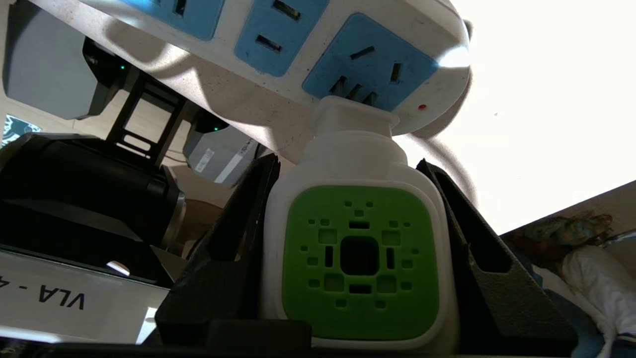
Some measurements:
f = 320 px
The surface at (x=124, y=313) lies at roughly 12 in from the camera.
In camera coordinates, the surface at (x=134, y=277) has a depth of 12 in.
Of the surface at (x=121, y=320) and the surface at (x=45, y=155), the camera is closer to the surface at (x=121, y=320).
The surface at (x=124, y=313) and the surface at (x=45, y=155) sit about 8 in from each other.
